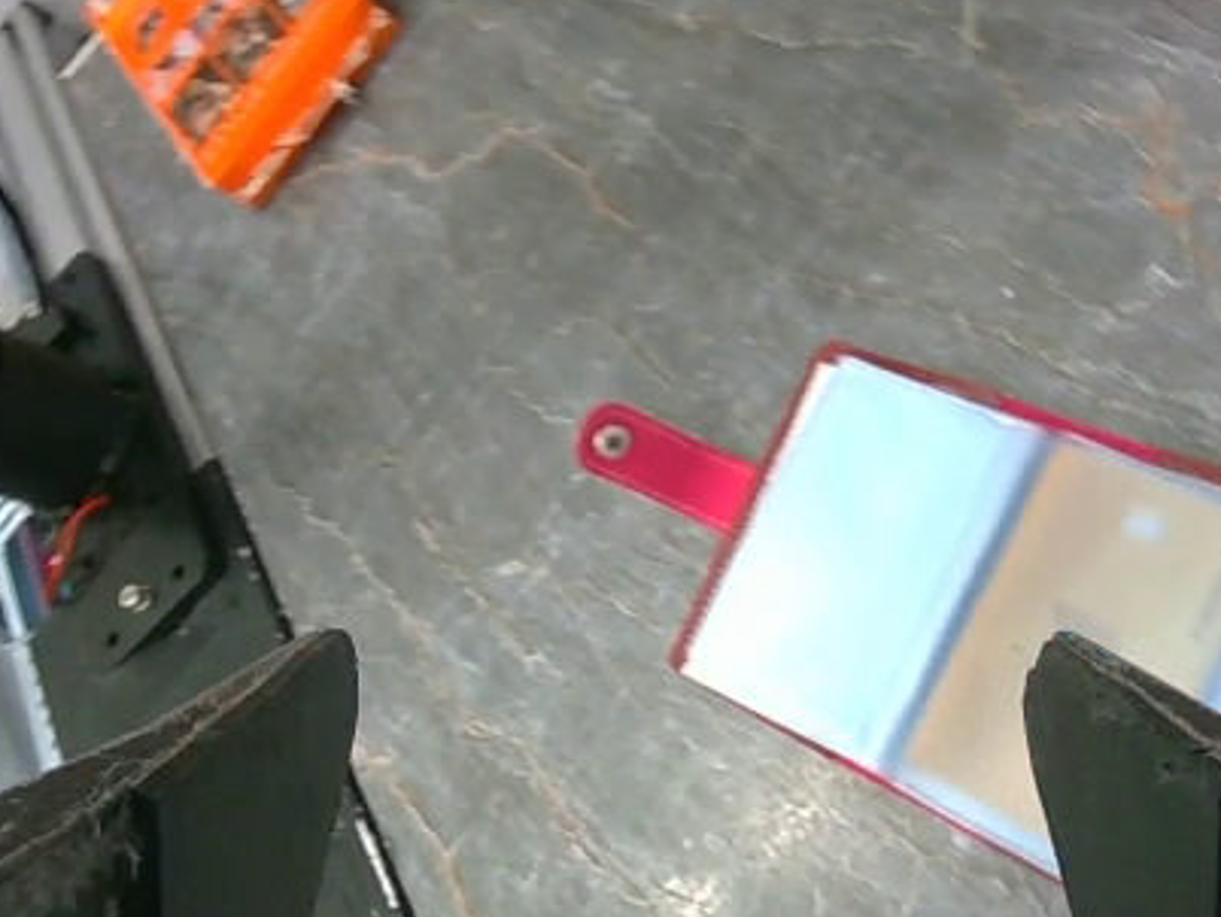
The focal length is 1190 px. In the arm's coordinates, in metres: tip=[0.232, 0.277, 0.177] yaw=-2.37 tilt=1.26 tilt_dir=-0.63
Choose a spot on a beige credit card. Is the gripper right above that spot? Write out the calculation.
Beige credit card: pixel (1122, 554)
Where the gripper would land: (992, 783)
Error right in the image: about 0.035 m
Error up in the image: about 0.051 m
Image right, in the arm's axes = (cos(yaw), sin(yaw)) = (cos(-2.37), sin(-2.37)) = (-0.717, -0.697)
Image up, in the arm's axes = (-sin(yaw), cos(yaw)) = (0.697, -0.717)
Move = error right * image right + error up * image up = 0.035 * (-0.717, -0.697) + 0.051 * (0.697, -0.717) = (0.010, -0.061) m
Goal = tip + move = (0.232, 0.277) + (0.010, -0.061) = (0.242, 0.216) m
Distance to move = sqrt(0.010^2 + (-0.061)^2) = 0.062 m
Lined up (within 0.02 m)? 0.062 >= 0.02, so no
